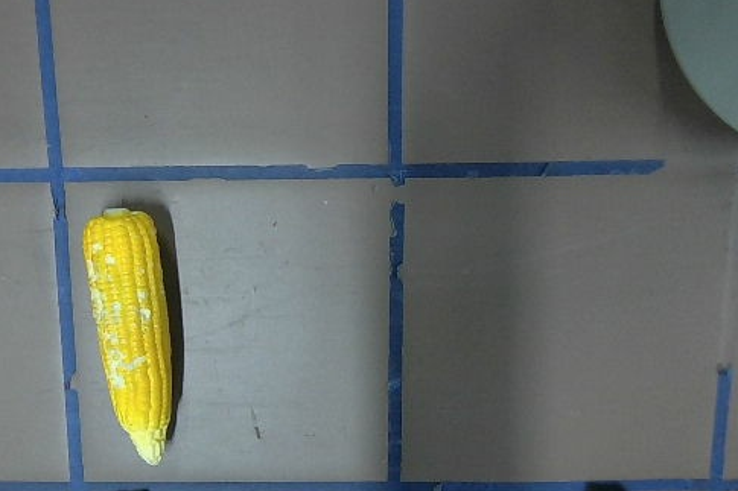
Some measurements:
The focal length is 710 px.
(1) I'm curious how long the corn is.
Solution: The actual length of the corn is close to 18.4 cm.
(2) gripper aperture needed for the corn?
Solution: Width-wise, the corn comes in at 4.5 cm.
